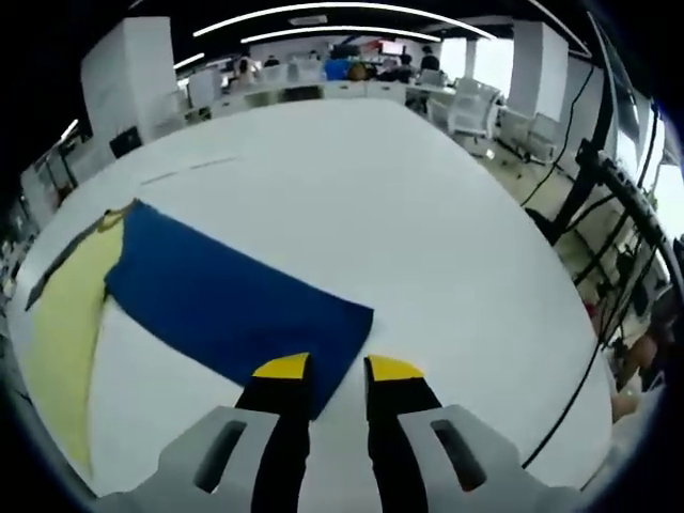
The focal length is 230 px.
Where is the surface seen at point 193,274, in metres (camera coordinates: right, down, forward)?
(-0.134, 0.016, 0.180)

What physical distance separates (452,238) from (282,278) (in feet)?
0.531

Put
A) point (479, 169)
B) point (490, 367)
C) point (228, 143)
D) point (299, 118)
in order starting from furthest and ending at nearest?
1. point (299, 118)
2. point (228, 143)
3. point (479, 169)
4. point (490, 367)

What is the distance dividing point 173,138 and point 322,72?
5.743 feet

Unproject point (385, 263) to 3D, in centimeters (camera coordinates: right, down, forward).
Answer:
(3.9, 0.6, 18.4)

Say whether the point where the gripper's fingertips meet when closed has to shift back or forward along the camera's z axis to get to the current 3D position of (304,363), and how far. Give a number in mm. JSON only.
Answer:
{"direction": "back", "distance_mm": 32}

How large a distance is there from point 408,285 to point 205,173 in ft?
1.235

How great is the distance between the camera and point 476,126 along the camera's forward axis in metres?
1.460

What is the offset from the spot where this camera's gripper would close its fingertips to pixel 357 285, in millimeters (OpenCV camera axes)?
(3, -33, 42)

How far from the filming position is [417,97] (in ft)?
9.029

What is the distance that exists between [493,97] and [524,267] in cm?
204.0

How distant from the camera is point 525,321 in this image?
0.135m

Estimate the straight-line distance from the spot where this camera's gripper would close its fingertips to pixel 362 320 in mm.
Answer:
25

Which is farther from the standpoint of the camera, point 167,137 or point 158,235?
point 167,137

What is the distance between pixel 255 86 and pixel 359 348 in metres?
2.887

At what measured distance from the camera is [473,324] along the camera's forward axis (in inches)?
5.54

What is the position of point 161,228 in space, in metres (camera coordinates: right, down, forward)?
(-0.233, -0.038, 0.233)

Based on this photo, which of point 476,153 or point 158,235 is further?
point 476,153

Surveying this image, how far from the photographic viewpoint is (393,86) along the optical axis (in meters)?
1.664

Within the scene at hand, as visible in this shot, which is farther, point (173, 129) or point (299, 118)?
point (173, 129)

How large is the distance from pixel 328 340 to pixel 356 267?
0.065 m

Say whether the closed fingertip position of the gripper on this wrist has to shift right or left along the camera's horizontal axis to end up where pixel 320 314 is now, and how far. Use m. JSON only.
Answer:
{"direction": "left", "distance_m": 0.024}

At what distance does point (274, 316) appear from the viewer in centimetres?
15.3

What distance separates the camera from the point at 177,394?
0.108 metres

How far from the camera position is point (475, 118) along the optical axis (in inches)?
55.77

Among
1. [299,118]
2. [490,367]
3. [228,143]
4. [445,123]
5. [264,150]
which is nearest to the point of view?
[490,367]

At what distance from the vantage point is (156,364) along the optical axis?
120 mm
